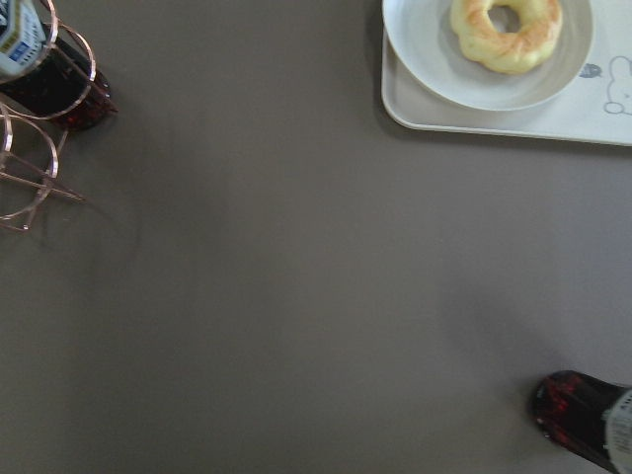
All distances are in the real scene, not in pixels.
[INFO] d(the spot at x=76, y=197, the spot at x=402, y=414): 34 centimetres
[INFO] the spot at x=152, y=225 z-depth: 41 centimetres
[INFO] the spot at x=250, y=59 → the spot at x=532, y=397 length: 40 centimetres
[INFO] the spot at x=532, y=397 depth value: 39 centimetres
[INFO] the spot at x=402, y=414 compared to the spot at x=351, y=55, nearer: the spot at x=402, y=414
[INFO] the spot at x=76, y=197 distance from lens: 42 centimetres
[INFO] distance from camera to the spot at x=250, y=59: 44 centimetres
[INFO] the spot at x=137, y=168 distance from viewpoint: 42 centimetres
